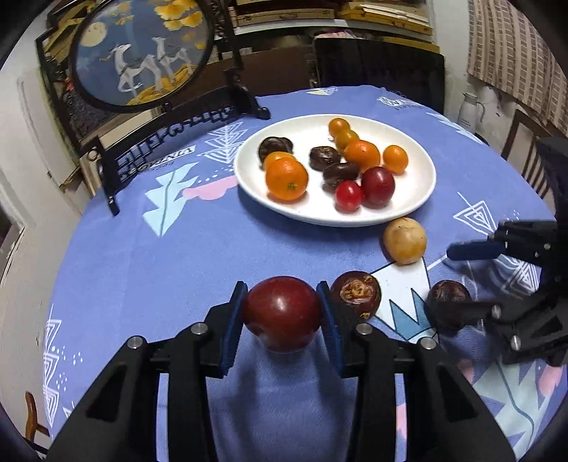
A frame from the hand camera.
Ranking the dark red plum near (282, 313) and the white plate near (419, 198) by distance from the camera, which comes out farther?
The white plate.

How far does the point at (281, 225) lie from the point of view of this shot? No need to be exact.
Around 23 cm.

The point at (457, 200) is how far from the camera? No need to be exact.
Around 21 cm.

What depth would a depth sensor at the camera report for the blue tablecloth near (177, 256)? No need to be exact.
Around 22 cm.

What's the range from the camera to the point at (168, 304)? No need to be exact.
Around 18 cm.

